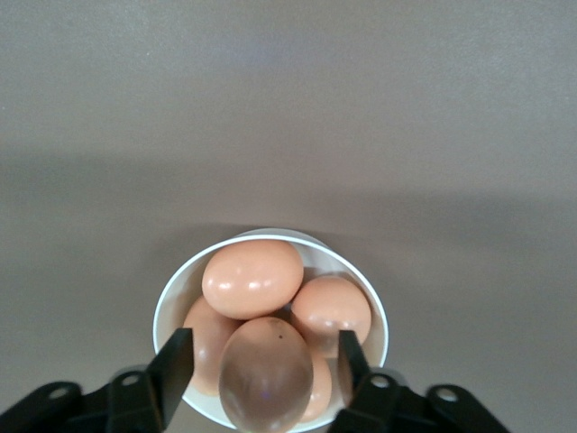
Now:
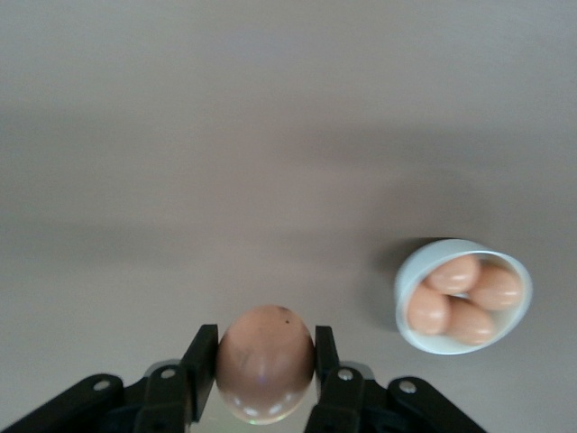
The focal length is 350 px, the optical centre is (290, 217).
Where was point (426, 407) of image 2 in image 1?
on the gripper
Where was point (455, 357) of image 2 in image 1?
out of view
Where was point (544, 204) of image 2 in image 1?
[426, 183]
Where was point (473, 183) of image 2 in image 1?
[295, 136]
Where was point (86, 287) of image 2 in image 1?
out of view
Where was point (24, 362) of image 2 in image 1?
out of view
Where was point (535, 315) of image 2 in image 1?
[437, 381]
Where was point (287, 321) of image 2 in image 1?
moved
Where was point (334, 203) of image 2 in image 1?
[69, 155]
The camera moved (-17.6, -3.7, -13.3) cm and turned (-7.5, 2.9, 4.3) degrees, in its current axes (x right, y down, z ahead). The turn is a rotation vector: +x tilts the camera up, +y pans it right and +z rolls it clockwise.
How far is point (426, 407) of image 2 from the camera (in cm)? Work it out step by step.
In image 1: it moves with the camera, so can't triangulate
Estimated depth: about 9.8 cm
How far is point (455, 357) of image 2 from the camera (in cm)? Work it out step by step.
In image 1: out of view, so can't triangulate
Estimated depth: about 39.4 cm
